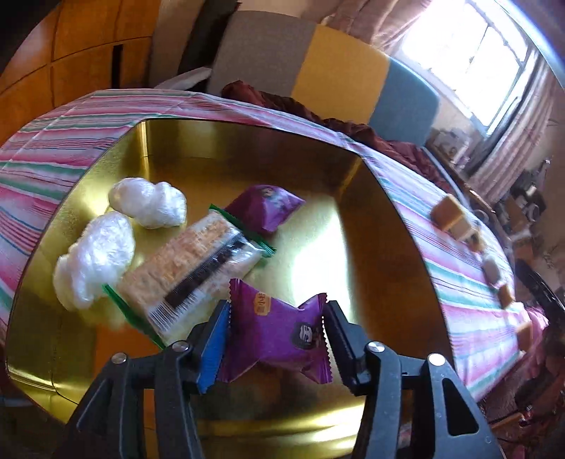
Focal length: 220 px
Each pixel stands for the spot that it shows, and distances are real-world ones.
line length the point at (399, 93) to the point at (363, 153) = 74.1 centimetres
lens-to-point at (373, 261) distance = 20.7 centimetres
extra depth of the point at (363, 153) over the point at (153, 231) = 24.1 centimetres
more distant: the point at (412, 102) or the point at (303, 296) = The point at (412, 102)
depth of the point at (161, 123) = 19.2 centimetres
